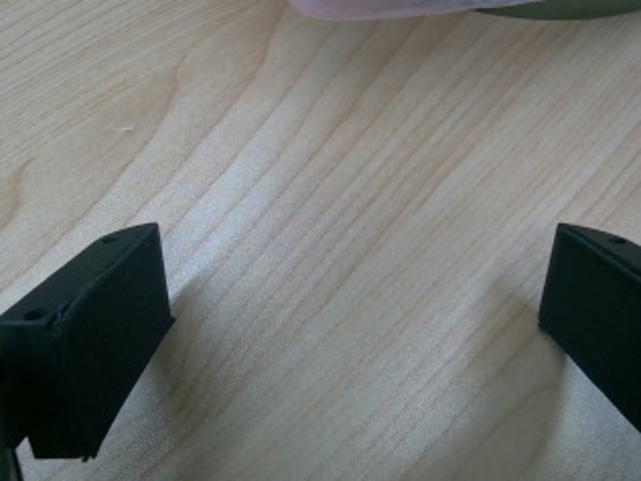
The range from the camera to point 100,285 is 3 inches.
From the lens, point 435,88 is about 5 inches away.
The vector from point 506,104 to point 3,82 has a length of 6 inches.
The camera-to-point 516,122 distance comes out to 5 inches.
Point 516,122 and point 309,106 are 2 inches apart.
